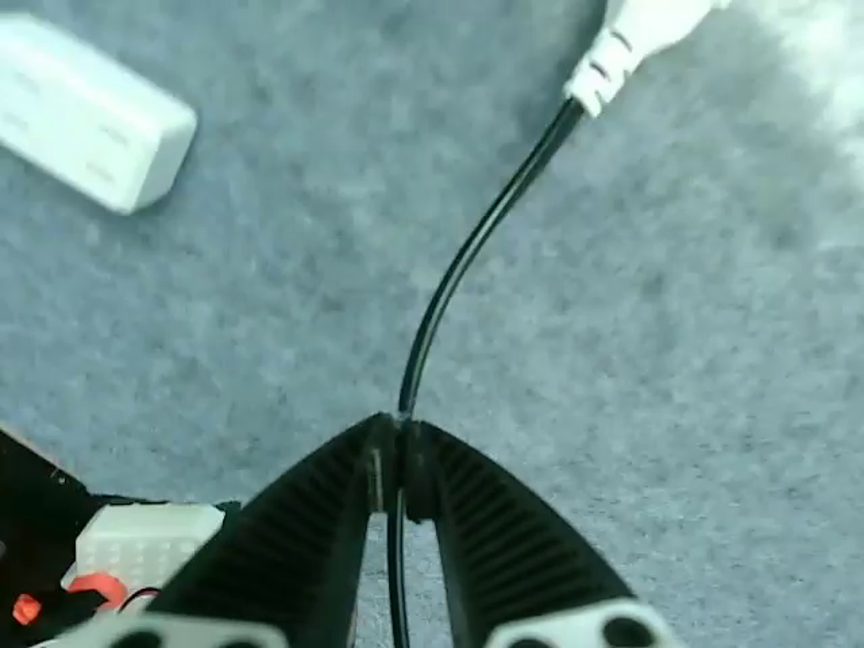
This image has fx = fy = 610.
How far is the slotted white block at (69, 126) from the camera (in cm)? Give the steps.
Actual size ≈ 3.1 cm
Opposite edges: (44, 170), (111, 58)
Size in the image = √((111 − 44)² + (170 − 58)²) = 131 px
Depth = focal length × actual size / size in the image = 610 × 3.1 / 131 = 14.4 cm
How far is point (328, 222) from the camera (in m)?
0.169
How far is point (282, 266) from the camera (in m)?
0.178
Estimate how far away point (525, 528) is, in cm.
9.7
